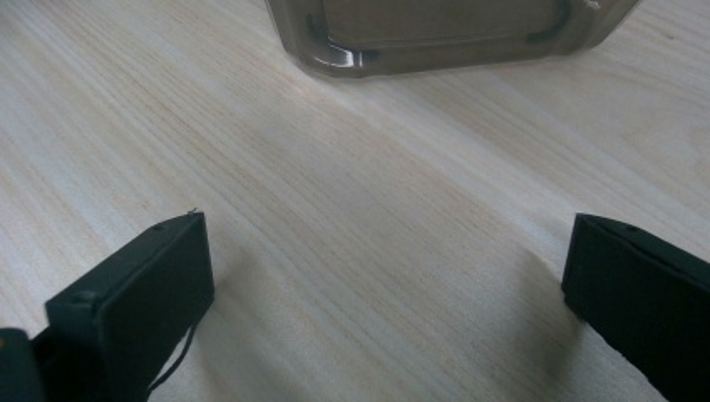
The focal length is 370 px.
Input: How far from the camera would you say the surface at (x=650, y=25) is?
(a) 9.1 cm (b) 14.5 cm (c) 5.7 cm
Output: (b) 14.5 cm
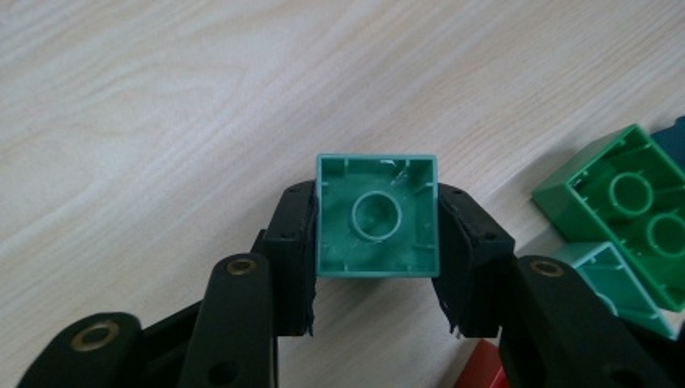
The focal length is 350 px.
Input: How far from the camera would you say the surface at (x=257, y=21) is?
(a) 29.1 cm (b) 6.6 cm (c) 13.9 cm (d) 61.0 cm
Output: (c) 13.9 cm
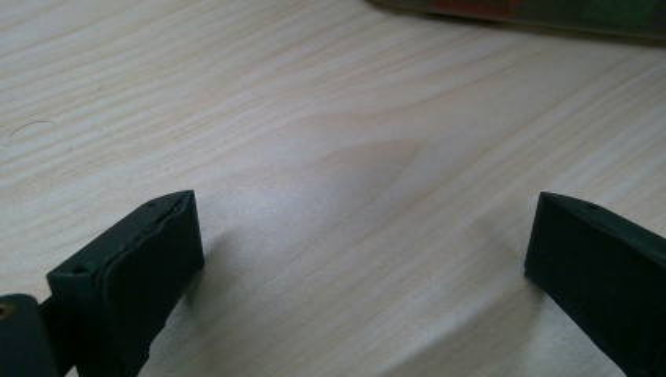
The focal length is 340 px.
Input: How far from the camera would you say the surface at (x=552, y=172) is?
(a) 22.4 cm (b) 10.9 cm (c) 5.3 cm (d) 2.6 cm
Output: (b) 10.9 cm
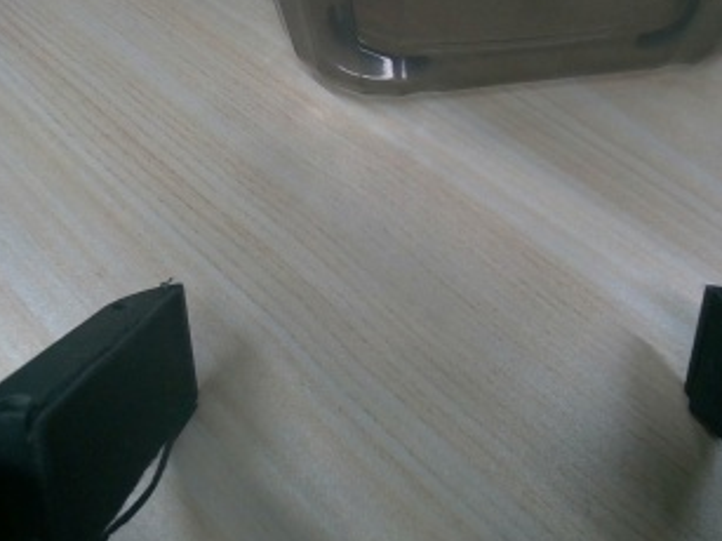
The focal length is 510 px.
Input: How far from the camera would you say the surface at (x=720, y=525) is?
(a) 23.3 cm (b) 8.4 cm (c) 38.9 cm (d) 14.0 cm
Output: (b) 8.4 cm
